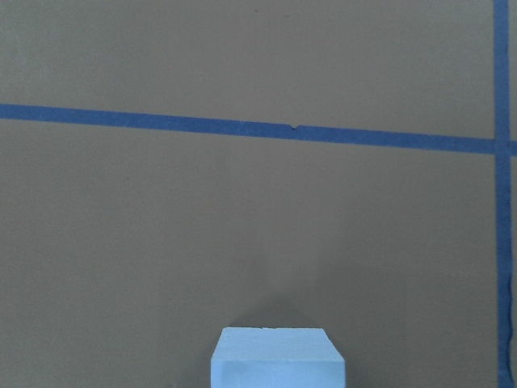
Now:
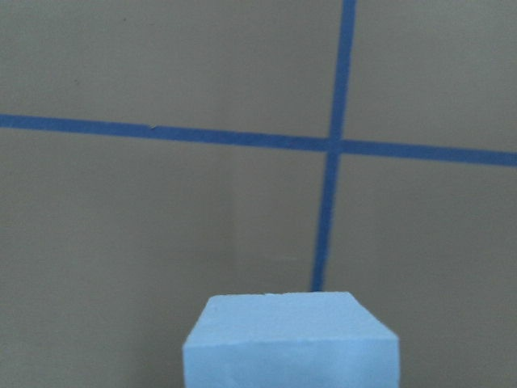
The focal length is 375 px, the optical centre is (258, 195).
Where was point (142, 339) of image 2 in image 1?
hidden
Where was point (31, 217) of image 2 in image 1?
[177, 223]
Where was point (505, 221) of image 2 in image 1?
out of view
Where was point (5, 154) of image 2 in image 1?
[143, 146]
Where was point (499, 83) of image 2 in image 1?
out of view
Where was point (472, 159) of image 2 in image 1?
out of view
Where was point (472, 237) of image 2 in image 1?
out of view
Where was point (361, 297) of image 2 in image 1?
out of view
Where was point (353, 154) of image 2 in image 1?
out of view
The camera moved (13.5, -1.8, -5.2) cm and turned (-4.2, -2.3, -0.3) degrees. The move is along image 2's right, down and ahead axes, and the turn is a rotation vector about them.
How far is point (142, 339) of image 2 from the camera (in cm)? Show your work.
In image 1: hidden, so can't triangulate
Estimated depth ≈ 28.4 cm
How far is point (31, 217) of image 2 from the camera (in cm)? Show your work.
In image 1: (177, 223)
Lens distortion: small
With the camera's turn undone = (177, 223) rotated by (4.2, 2.3, 0.3) degrees = (193, 195)
Shift in x = 193 - 31 = 162 px
Pixels from centre = 193 - 258 = -65 px
Depth = (focal length * move right - pixels from centre * move ahead) / shift = (375 * 13.5 - (-65) * (-5.2)) / 162 = (5062.5 - 338) / 162 = 4724.5 / 162 = 29.2 cm
